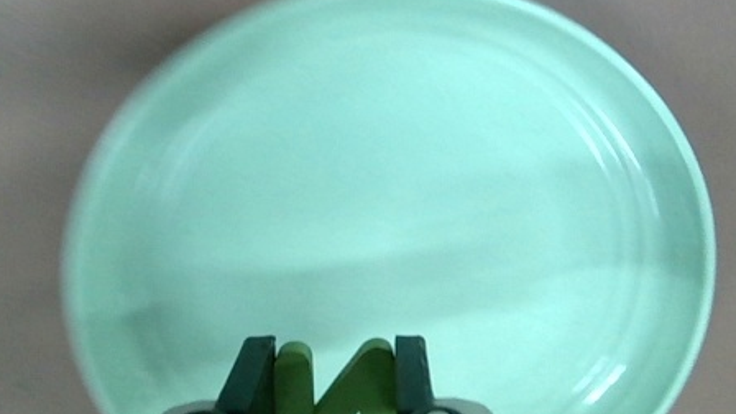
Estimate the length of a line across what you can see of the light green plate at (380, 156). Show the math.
True size ≈ 18.6 cm
Edges: (74, 206), (711, 219)
Size in the image = sqrt((711 - 74)^2 + (219 - 206)^2) = 637 px
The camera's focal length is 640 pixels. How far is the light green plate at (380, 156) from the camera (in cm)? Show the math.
Depth = focal length * true size / size in the image = 640 * 18.6 / 637 = 18.7 cm
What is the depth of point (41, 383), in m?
0.226
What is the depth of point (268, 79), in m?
0.193
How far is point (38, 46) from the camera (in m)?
0.193
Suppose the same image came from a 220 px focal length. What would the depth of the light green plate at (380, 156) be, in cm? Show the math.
Depth = focal length * true size / size in the image = 220 * 18.6 / 637 = 6.4 cm
